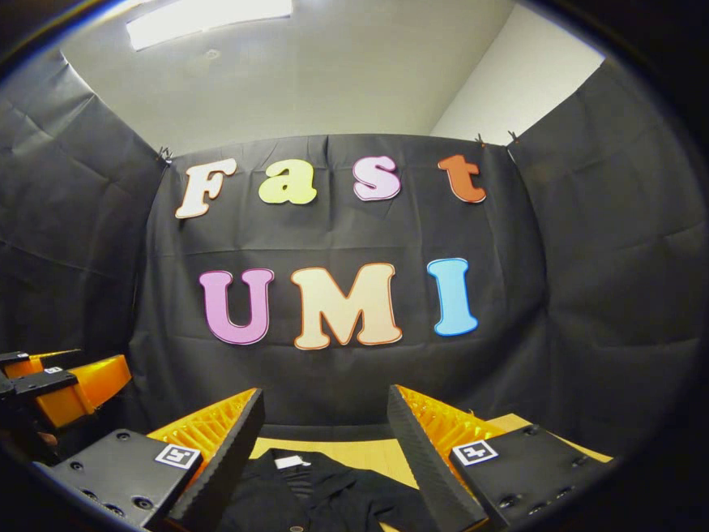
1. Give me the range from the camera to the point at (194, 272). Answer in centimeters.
85.5 centimeters.
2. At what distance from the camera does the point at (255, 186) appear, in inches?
38.9 inches.
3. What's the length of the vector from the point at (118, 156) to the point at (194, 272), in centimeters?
71.4 centimeters.
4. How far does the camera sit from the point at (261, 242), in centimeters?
91.1 centimeters.
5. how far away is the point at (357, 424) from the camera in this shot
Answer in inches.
29.9 inches.
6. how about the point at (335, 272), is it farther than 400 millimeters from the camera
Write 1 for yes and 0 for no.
1
